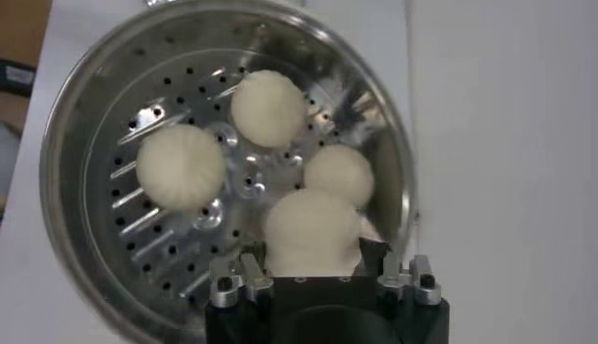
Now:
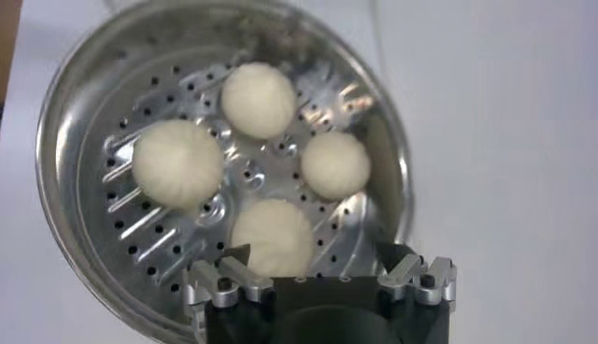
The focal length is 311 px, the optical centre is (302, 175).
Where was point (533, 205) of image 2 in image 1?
[546, 237]
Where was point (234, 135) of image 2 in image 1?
[241, 141]
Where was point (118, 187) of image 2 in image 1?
[122, 185]
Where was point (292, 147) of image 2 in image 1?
[297, 157]
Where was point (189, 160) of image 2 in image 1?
[189, 166]
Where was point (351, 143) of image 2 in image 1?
[357, 158]
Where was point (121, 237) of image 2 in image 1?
[121, 234]
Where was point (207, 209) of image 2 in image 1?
[206, 213]
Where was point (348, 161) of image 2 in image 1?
[352, 176]
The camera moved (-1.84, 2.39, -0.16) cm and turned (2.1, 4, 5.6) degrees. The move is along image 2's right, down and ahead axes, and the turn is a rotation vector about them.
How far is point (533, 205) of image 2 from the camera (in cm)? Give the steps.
In image 1: (546, 237)
Lens distortion: small
With the camera's turn undone = (546, 237) rotated by (-2.1, -4, -5.6) degrees = (519, 223)
Parallax in y = 223 - 205 = 18 px
Pixels from centre = 223 - 175 = 48 px
Depth = (focal length * move down - pixels from centre * move ahead) / parallax = (311 * 2.39 - 48 * (-0.16)) / 18 = (743.29 - (-7.68)) / 18 = 750.97 / 18 = 41.7 cm
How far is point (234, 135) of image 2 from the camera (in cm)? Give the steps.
In image 1: (241, 141)
Lens distortion: small
With the camera's turn undone = (241, 141) rotated by (-2.1, -4, -5.6) degrees = (216, 159)
Parallax in y = 159 - 135 = 24 px
Pixels from centre = 159 - 175 = -16 px
Depth = (focal length * move down - pixels from centre * move ahead) / parallax = (311 * 2.39 - (-16) * (-0.16)) / 24 = (743.29 - 2.56) / 24 = 740.73 / 24 = 30.9 cm
